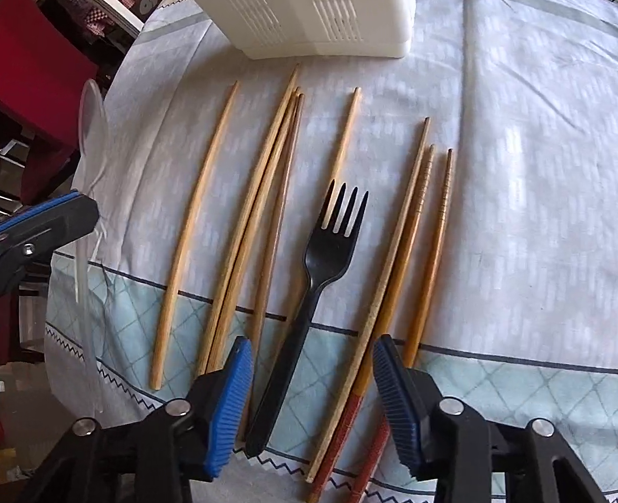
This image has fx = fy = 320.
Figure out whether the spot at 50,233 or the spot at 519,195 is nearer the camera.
The spot at 50,233
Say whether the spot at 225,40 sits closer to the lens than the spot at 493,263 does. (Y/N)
N
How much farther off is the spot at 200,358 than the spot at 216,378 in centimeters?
10.3 cm
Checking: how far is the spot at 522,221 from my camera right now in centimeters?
14.8 cm
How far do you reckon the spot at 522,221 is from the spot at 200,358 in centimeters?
21.1 cm
